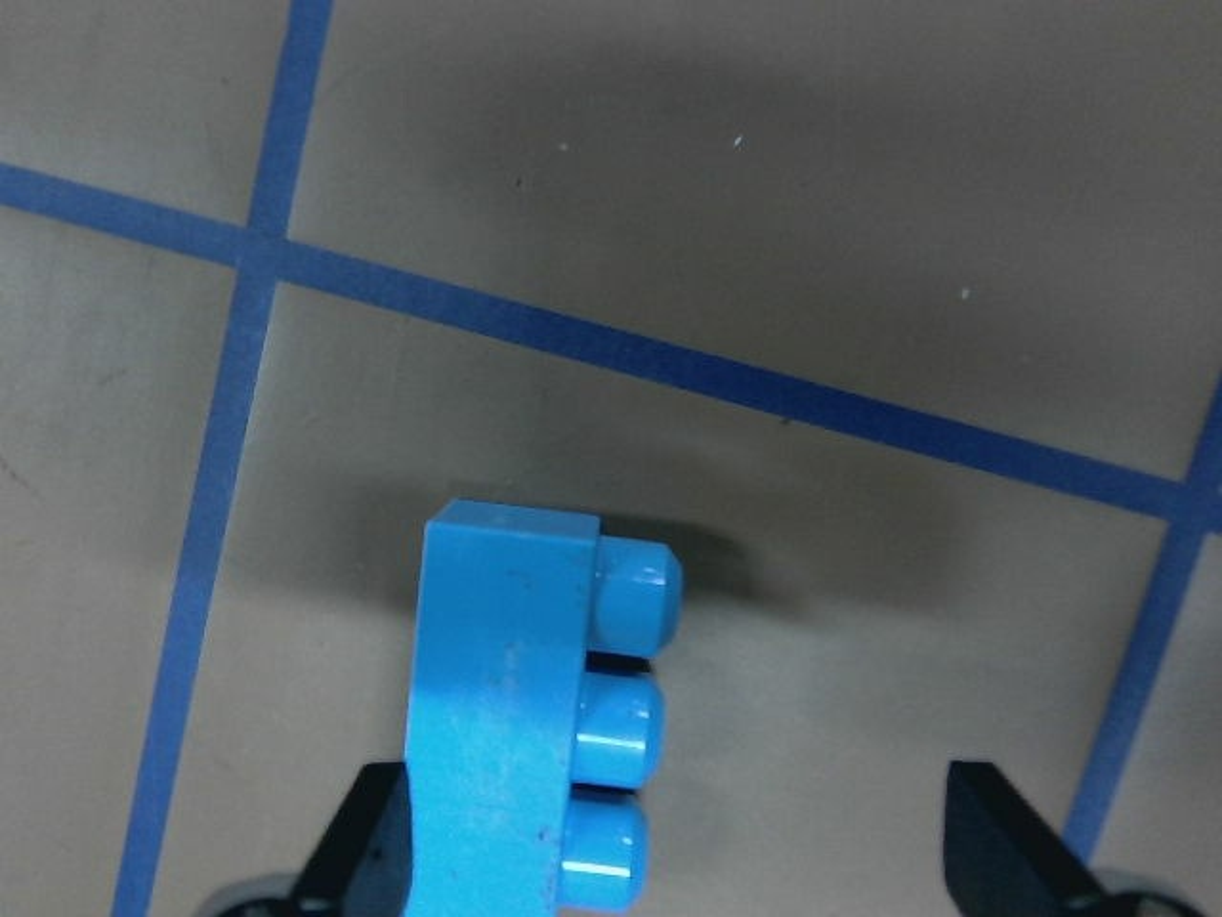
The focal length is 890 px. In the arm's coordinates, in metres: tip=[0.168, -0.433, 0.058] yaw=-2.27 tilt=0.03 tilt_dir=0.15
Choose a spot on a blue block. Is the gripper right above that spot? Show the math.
Blue block: at (527, 591)
Spot straight below the gripper: (672, 664)
Offset right in the picture ≈ -0.032 m
Offset up in the picture ≈ 0.027 m
Picture right, in the arm's axes = (cos(yaw), sin(yaw)) = (cos(-2.27), sin(-2.27)) = (-0.644, -0.765)
Picture up, in the arm's axes = (-sin(yaw), cos(yaw)) = (0.765, -0.644)
Move = offset right × picture right + offset up × picture up = -0.032 × (-0.644, -0.765) + 0.027 × (0.765, -0.644) = (0.041, 0.007) m
Goal = tip + move = (0.168, -0.433) + (0.041, 0.007) = (0.209, -0.426) m
Distance to move = √(0.041² + 0.007²) = 0.042 m
Lined up (within 0.02 m)? 0.042 ≥ 0.02, so no
